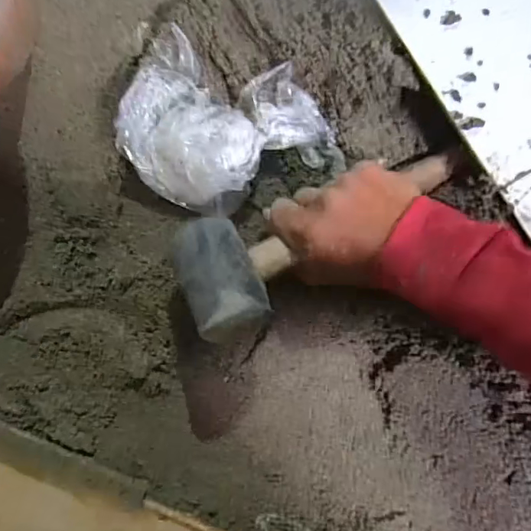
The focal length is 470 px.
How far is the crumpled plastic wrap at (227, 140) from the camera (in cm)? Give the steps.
Edge pixels: (124, 93), (344, 168)
Physical size ≈ 18.0 cm
Apparent size = √((344 − 124)² + (168 − 93)²) = 232 px
Distance = focal length × physical size / apparent size = 470 × 18.0 / 232 = 36.5 cm
